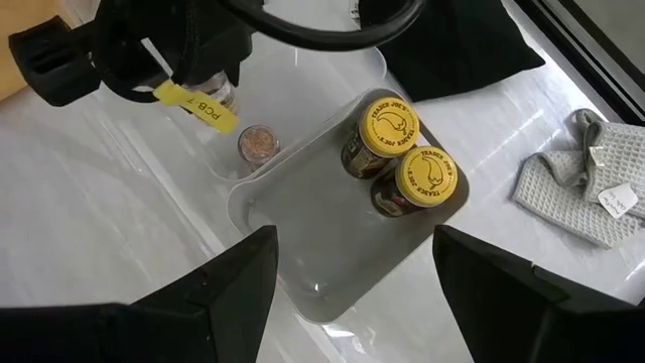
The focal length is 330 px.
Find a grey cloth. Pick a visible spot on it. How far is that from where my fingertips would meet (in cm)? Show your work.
Where the fingertips would meet: pixel (360, 239), depth ≈ 10.9 cm
Grey cloth: pixel (562, 180), depth ≈ 40.3 cm
Forward = object depth - fingertip depth = 40.3 - 10.9 = 29.4 cm
Right of the fingertips ≈ 28.0 cm
Down from the fingertips ≈ -2.1 cm
Total distance = sqrt(forward^2 + right^2 + down^2) = sqrt(29.4^2 + 28.0^2 + (-2.1)^2) = 40.7 cm
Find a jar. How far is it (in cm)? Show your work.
Position in the image: (384, 136)
Edge pixels: (361, 116), (394, 158)
Size in pixels = sqrt((394 - 361)^2 + (158 - 116)^2) = 53 px
Actual size ≈ 4.3 cm
Distance = focal length * actual size / size in pixels = 330 * 4.3 / 53 = 26.8 cm
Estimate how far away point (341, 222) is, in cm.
35.8
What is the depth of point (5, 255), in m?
0.313
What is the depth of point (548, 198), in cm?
39.8
